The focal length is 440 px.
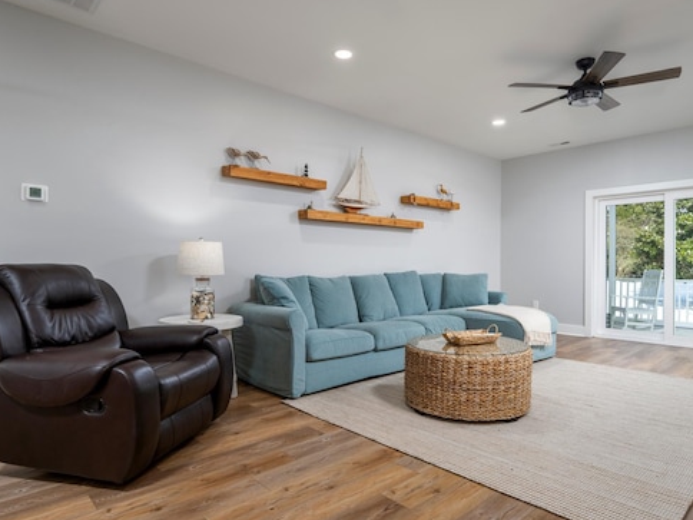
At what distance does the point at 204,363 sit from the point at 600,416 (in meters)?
2.55

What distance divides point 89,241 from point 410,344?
7.87 feet

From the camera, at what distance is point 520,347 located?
9.90 ft

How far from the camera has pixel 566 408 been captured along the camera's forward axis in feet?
9.87

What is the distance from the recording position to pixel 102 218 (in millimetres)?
3302

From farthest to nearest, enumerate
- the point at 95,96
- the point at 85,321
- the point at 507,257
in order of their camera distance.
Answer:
the point at 507,257
the point at 95,96
the point at 85,321

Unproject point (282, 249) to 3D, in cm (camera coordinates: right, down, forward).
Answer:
(-62, -10, 438)

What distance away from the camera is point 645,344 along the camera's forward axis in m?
5.45

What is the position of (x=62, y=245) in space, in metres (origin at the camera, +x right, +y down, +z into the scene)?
(-1.95, -0.10, 3.13)

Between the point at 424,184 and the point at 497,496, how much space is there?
14.5 ft

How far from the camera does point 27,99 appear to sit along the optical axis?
3.01m

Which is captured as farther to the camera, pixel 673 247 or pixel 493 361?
pixel 673 247

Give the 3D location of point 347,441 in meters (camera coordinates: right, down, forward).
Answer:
(0.01, 1.05, 2.54)

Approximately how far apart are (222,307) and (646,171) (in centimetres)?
542

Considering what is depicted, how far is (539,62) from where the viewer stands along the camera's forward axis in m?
3.60

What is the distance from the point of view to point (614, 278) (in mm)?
6003

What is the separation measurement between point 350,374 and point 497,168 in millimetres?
4849

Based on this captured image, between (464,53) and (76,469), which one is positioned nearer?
(76,469)

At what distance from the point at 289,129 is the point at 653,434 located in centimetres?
382

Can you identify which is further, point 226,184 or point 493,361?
point 226,184

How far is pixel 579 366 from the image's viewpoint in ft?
14.0

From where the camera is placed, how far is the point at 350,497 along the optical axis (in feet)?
6.34

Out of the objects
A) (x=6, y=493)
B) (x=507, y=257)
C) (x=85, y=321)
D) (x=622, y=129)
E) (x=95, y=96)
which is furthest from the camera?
(x=507, y=257)
